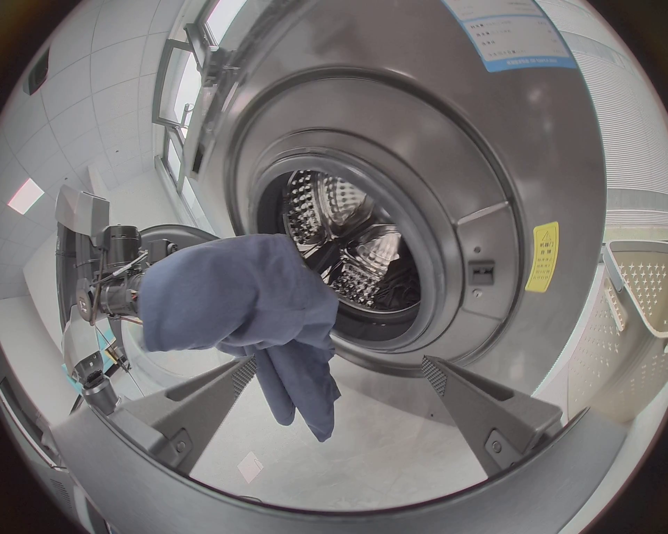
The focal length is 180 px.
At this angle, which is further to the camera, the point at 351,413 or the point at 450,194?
the point at 351,413

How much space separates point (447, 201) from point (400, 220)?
0.135ft

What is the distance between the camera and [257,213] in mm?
269

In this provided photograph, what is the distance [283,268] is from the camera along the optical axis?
14.2 centimetres

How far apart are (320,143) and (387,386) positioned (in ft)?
1.463

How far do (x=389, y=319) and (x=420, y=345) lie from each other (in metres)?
0.099

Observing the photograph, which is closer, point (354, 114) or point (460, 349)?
point (354, 114)

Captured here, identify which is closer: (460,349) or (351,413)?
(460,349)

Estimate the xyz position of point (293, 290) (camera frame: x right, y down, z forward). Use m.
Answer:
(-0.033, 0.020, 0.143)

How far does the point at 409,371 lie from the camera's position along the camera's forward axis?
0.857 ft

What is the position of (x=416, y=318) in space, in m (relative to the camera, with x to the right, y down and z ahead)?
(0.094, 0.060, 0.192)

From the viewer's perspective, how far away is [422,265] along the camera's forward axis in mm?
153

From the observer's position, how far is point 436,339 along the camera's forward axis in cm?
19.0

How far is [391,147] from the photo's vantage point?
0.114m

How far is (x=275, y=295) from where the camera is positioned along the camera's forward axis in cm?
13.5

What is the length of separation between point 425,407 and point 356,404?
0.243 meters

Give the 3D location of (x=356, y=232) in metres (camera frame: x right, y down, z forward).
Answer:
(0.068, -0.105, 0.549)

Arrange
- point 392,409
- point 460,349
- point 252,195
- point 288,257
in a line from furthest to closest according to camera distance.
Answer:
point 392,409 → point 252,195 → point 460,349 → point 288,257

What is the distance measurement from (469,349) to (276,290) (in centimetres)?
21.3

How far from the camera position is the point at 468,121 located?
0.238ft

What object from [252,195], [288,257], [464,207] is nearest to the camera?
[464,207]

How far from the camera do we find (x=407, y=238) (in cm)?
14.8

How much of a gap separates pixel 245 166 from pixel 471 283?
0.305 metres
